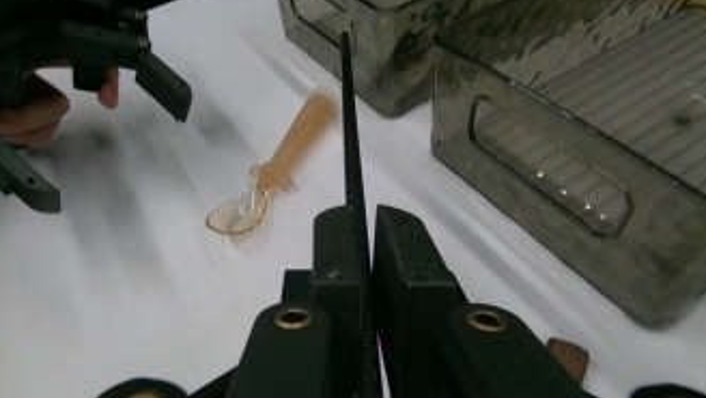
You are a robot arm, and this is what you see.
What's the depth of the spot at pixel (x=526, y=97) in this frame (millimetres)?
202
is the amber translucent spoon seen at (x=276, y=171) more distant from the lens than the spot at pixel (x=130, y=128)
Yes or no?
no
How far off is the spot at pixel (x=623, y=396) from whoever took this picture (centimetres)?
19.1
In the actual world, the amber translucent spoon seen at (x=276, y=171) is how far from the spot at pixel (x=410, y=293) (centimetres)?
21.0
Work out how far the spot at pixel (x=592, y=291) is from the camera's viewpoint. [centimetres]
22.2
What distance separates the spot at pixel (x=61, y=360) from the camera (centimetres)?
21.8
